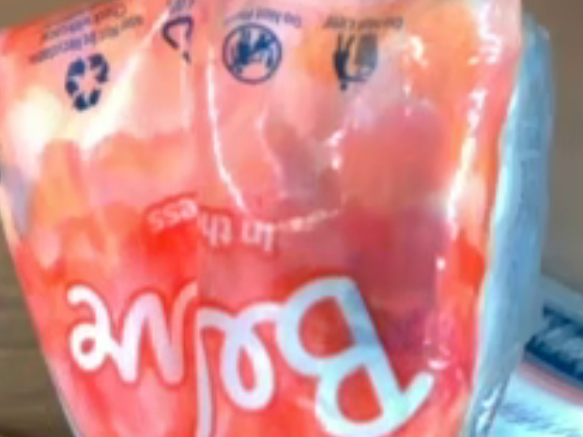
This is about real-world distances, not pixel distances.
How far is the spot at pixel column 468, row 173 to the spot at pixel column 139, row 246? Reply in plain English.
About 1.1 inches, straight-line.
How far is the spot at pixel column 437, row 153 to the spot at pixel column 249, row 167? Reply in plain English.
About 0.6 inches, straight-line.
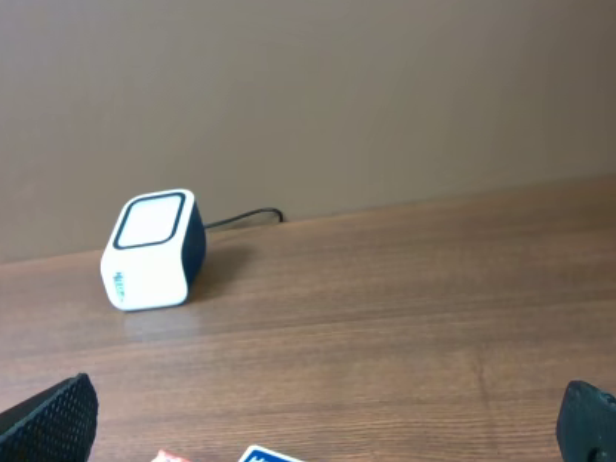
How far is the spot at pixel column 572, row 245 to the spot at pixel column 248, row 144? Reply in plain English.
About 15.3 inches, straight-line.
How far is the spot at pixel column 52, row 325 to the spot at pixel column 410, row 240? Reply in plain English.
About 15.9 inches, straight-line.
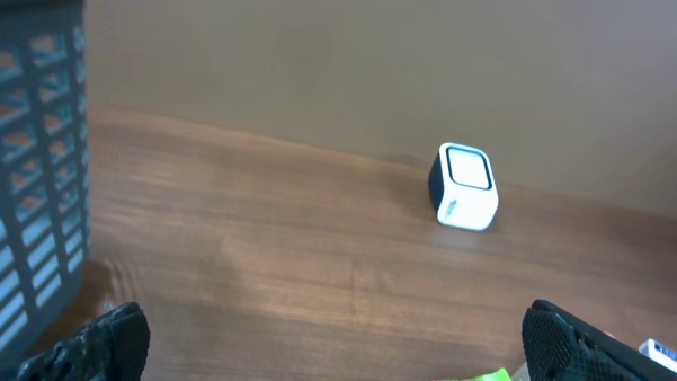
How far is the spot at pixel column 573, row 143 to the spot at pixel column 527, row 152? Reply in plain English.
About 3.3 inches, straight-line.
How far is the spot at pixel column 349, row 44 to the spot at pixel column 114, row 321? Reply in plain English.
About 23.1 inches, straight-line.
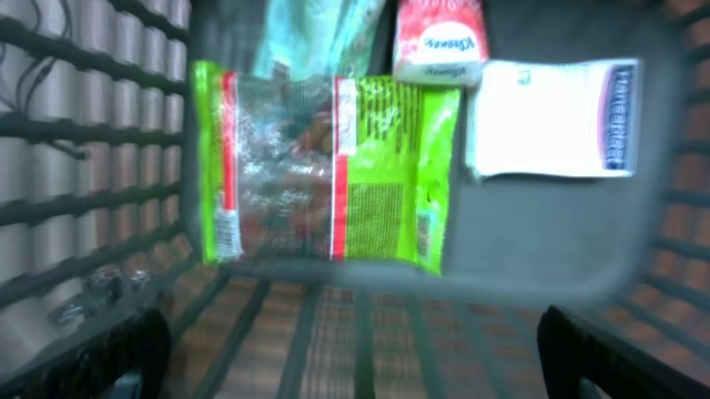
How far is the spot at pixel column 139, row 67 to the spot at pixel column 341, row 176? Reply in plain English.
About 5.4 inches, straight-line.
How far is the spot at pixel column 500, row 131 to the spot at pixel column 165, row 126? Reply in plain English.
About 9.0 inches, straight-line.
